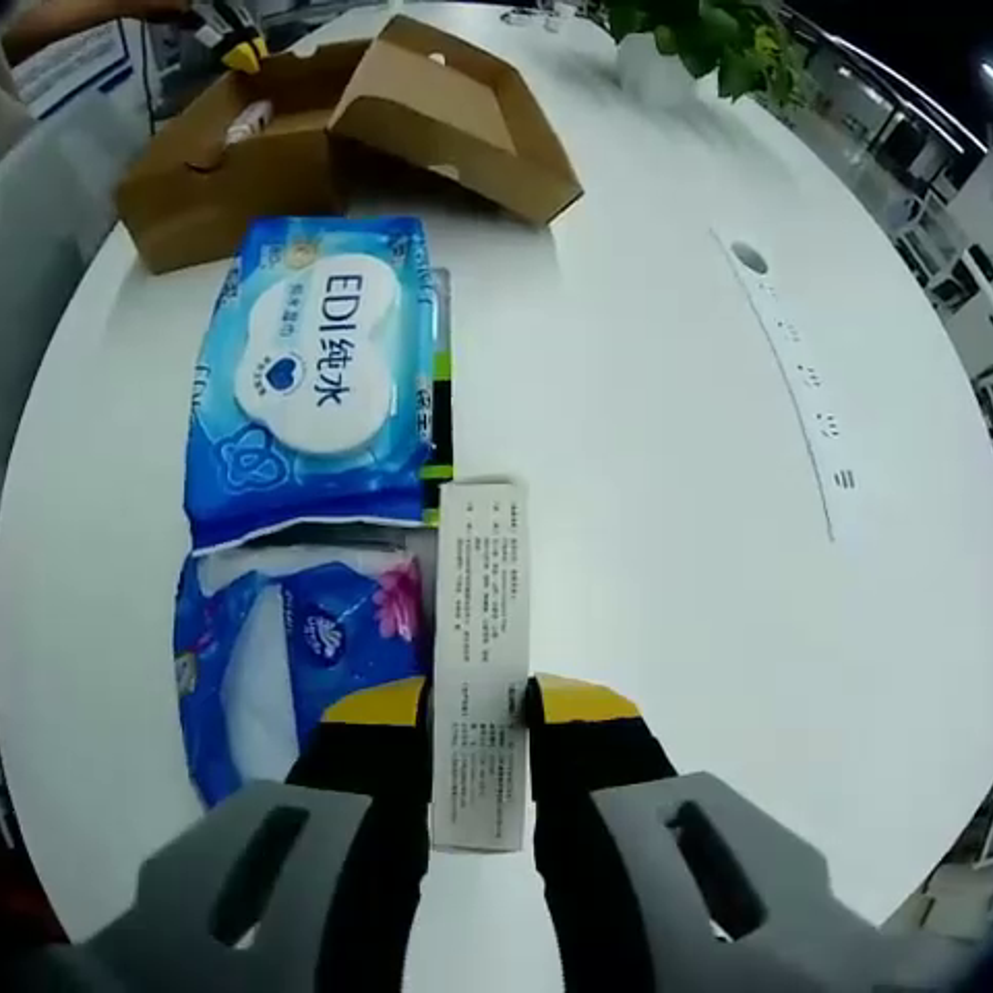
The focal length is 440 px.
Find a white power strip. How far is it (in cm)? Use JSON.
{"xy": [824, 429], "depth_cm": 24.2}
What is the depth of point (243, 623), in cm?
12.1
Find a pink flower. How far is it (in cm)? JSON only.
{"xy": [398, 600], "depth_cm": 14.3}
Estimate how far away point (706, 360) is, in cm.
24.4
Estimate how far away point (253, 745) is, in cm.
10.2
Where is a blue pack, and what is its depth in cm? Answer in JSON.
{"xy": [309, 429], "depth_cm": 16.7}
